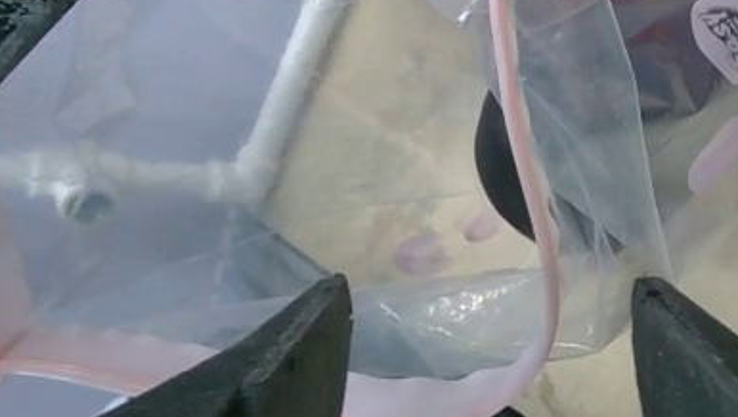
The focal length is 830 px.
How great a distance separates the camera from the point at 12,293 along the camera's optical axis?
0.696 feet

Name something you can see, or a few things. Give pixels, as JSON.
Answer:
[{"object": "zip-top bag", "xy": [251, 43]}]

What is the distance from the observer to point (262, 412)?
98 millimetres

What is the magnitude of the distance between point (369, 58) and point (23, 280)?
39.8 cm

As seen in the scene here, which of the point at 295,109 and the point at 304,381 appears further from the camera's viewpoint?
the point at 295,109

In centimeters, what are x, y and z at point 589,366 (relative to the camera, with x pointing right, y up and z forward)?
(10.8, -7.7, 39.7)

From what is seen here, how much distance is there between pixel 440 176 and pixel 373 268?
9.2 centimetres

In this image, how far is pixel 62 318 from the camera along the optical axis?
225mm

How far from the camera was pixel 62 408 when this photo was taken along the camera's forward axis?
0.712 m

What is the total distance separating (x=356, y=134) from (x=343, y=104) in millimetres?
33

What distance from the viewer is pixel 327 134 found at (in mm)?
629

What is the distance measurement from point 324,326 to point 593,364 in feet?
0.964

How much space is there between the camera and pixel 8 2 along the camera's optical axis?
14.8 centimetres

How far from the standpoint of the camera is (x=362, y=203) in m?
0.580

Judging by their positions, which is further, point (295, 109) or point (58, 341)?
point (295, 109)

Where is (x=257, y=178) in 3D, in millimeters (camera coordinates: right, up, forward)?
(-85, 24, 678)

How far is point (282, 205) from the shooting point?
68.2 cm
